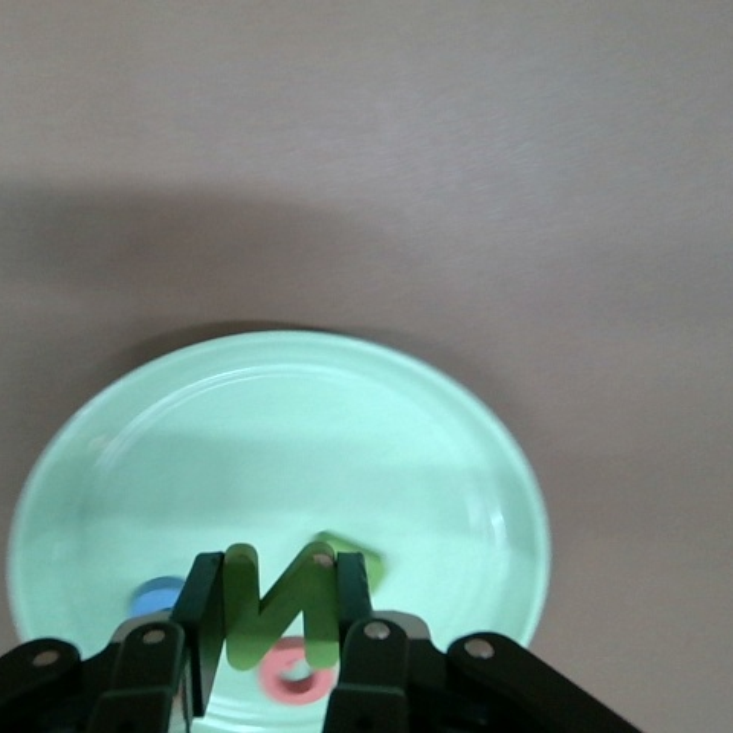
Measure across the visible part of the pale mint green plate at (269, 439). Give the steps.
Physical size ≈ 17.8 cm
Edge pixels: (21, 497), (534, 484)
Apparent size = √((534 - 21)² + (497 - 484)²) = 513 px
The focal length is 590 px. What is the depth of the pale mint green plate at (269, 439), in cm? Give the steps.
Depth = focal length · physical size / apparent size = 590 · 17.8 / 513 = 20.5 cm
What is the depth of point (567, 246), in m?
0.21
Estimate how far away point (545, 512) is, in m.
0.24
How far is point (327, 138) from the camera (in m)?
0.20
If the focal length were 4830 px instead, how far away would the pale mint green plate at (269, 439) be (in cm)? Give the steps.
Depth = focal length · physical size / apparent size = 4830 · 17.8 / 513 = 167.6 cm
